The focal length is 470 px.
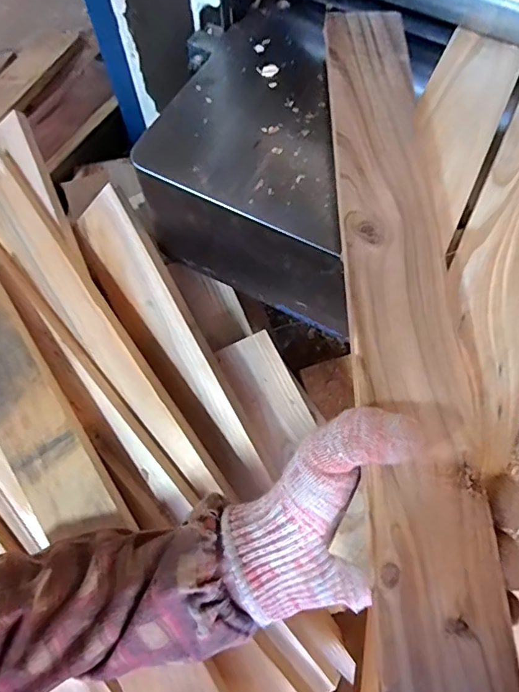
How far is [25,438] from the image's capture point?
390 mm

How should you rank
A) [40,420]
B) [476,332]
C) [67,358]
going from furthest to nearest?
[67,358]
[40,420]
[476,332]

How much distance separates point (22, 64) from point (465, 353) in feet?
2.38

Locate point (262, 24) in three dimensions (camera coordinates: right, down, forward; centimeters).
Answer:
(0.4, -28.6, 42.4)

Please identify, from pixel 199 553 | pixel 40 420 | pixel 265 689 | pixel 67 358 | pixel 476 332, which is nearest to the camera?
pixel 199 553

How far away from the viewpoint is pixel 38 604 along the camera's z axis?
0.27 meters

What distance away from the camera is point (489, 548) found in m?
0.23

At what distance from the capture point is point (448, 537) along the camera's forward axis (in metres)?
0.23

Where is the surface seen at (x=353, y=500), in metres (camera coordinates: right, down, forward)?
(0.051, 0.083, 0.250)

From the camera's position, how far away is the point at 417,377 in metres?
0.26

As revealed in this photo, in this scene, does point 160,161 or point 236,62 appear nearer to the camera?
point 160,161

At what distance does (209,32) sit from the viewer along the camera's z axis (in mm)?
425

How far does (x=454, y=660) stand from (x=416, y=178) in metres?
0.28

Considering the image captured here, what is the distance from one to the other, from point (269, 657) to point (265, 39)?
0.50 metres

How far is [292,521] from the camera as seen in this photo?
9.81 inches

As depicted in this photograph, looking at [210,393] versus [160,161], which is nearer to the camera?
[160,161]

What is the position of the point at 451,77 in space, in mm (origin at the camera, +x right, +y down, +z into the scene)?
(156, -216, 378)

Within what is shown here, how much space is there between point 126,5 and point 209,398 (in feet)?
1.25

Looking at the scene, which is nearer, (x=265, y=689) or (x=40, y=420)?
(x=265, y=689)

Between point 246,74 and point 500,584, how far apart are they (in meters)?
0.41

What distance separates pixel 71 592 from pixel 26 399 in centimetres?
17.9

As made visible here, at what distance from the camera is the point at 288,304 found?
428 mm

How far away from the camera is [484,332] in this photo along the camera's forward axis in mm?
289
